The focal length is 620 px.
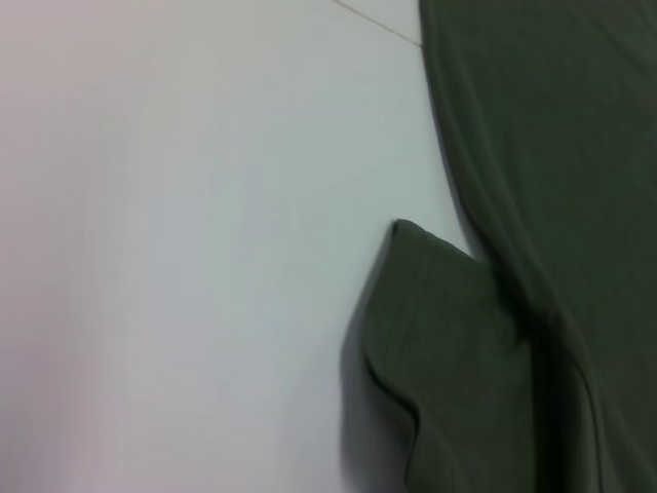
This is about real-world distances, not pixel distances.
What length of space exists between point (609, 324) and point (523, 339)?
65mm

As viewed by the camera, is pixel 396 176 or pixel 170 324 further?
pixel 396 176

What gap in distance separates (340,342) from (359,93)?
0.13 metres

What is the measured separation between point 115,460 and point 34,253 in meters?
0.06

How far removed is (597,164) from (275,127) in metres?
0.22

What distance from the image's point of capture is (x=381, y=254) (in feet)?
0.83

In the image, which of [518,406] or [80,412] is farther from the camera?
[518,406]

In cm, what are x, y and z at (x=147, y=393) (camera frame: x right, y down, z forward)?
(-4.9, 4.0, 17.7)

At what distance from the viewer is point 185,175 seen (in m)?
0.22

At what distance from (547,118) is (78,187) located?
0.936 feet

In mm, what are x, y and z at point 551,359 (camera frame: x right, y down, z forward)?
(93, 44, 256)

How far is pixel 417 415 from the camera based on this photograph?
0.22 metres

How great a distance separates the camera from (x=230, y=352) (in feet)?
0.65

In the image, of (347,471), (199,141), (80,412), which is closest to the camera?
(80,412)

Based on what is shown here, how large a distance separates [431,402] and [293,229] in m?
0.08

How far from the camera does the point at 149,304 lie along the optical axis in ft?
0.62

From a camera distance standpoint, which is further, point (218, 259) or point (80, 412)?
point (218, 259)

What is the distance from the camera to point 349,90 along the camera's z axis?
0.29 m

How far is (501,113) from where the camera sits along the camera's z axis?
353 mm

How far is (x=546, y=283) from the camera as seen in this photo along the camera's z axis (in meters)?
0.27

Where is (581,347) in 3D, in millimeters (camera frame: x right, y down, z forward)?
(104, 39, 252)

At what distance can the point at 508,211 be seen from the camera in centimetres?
30.4

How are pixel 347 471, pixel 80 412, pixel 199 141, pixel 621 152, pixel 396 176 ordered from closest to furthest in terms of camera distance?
pixel 80 412, pixel 347 471, pixel 199 141, pixel 396 176, pixel 621 152
